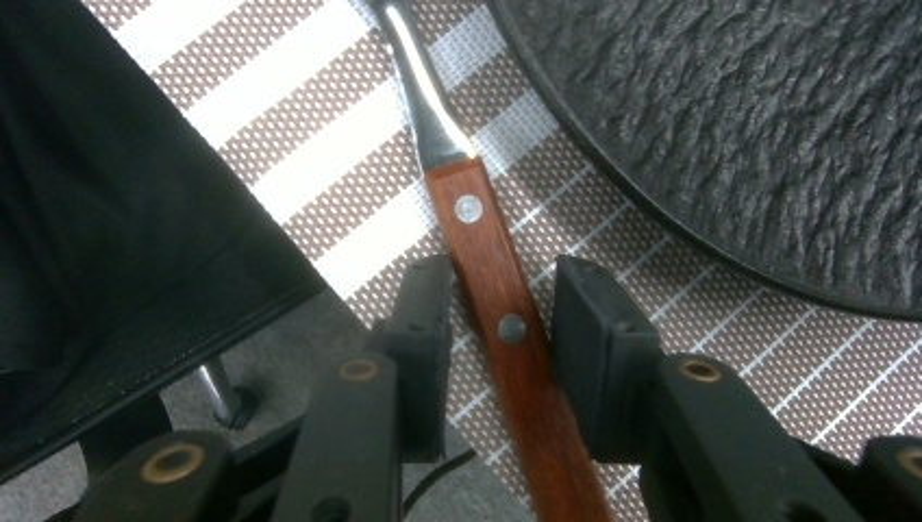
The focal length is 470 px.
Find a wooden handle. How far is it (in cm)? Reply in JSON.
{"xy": [557, 470], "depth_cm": 9.2}
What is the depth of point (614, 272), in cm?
11.5
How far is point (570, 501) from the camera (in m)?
0.09
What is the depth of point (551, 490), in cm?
9.2
